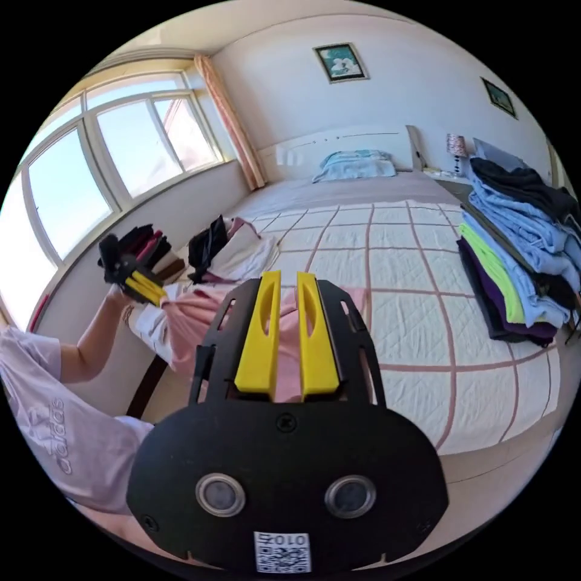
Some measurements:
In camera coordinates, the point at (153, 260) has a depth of 73.0 centimetres.
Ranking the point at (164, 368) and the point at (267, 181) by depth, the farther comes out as the point at (267, 181).
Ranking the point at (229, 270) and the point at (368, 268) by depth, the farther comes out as the point at (229, 270).
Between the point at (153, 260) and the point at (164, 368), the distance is 111.4 centimetres.
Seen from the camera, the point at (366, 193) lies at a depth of 91.9 centimetres.
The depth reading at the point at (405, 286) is 37.8 centimetres.
